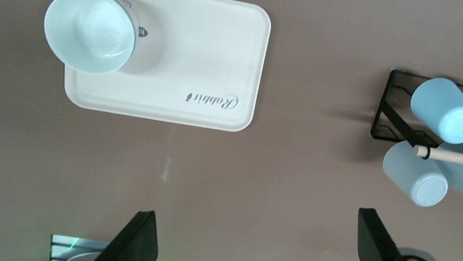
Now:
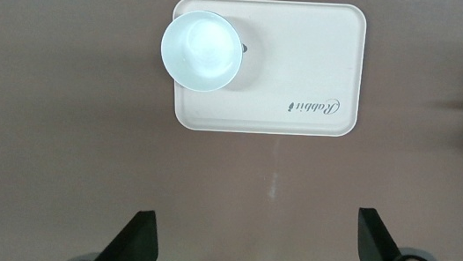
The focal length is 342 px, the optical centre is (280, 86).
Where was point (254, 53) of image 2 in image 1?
[155, 38]
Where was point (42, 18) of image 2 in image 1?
out of view
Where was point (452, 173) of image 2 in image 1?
[339, 176]
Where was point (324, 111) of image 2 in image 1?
[222, 105]
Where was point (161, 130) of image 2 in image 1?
[50, 103]
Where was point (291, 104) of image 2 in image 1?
[190, 94]
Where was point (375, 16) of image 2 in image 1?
[281, 20]
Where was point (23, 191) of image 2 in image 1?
out of view
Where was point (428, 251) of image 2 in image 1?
[308, 241]
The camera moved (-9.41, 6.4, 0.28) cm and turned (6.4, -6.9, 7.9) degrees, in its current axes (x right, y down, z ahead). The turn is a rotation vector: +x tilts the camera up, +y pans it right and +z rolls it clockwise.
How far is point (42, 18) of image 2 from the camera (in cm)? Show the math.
In image 1: out of view, so can't triangulate
Estimated depth ≈ 54.5 cm
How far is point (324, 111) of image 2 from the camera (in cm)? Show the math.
In image 1: (222, 105)
Lens distortion: small
With the camera's turn undone = (222, 105) rotated by (-6.4, 6.9, -7.9) degrees = (269, 148)
Disparity in x = 269 − 324 = -55 px
Pixels from centre = 269 − 280 = -11 px
Depth = (focal length × move right − pixels from centre × move ahead) / disparity = (342 × (-9.41) − (-11) × 0.28) / (-55) = (-3218.22 − (-3.08)) / (-55) = -3215.14 / (-55) = 58.5 cm
